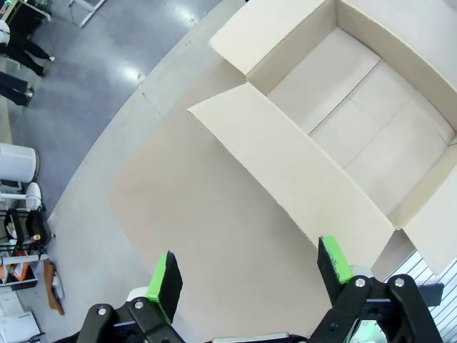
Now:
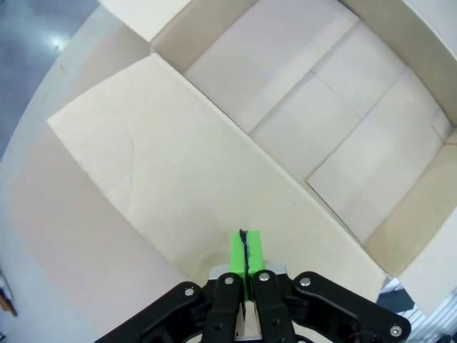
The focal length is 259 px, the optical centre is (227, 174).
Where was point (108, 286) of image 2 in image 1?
[190, 249]
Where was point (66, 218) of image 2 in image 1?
[165, 194]
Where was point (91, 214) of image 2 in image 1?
[187, 191]
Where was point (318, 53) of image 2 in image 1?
[352, 85]
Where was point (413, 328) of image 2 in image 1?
[440, 328]
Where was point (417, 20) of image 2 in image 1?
[413, 55]
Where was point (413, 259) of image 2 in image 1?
[414, 214]
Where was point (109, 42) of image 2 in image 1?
[210, 73]
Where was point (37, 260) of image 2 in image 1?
[128, 230]
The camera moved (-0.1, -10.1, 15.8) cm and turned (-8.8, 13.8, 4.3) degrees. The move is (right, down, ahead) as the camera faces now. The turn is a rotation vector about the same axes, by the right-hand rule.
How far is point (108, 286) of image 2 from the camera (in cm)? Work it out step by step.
Same point in image 1: (190, 249)
Lens distortion: too large to triangulate
Depth ≈ 38.9 cm
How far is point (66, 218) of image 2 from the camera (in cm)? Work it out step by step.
Same point in image 1: (165, 194)
Lens distortion: too large to triangulate
Depth ≈ 39.0 cm
